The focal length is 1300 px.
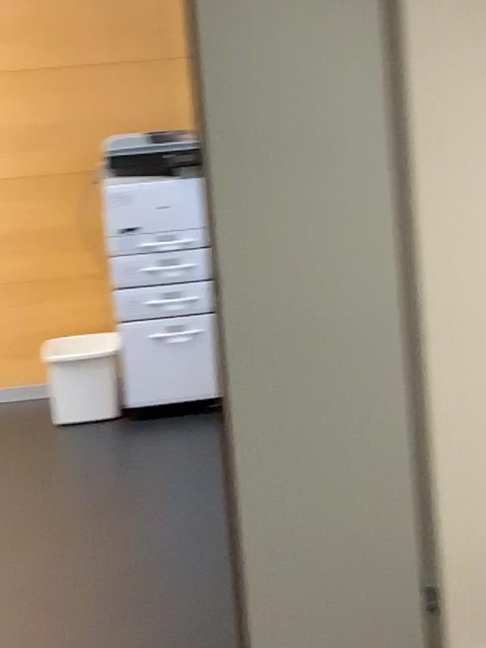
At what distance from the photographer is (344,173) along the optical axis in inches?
115

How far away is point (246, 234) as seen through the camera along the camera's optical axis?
9.59 ft

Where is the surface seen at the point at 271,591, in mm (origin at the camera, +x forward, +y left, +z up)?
(3060, -66, -611)

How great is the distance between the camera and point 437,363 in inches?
120

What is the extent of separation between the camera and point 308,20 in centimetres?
284

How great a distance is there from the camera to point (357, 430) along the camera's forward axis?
9.97 feet

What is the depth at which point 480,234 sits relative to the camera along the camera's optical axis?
299 centimetres

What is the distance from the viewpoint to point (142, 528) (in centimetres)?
451

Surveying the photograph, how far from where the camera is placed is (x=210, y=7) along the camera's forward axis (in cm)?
282

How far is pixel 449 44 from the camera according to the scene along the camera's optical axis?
290cm
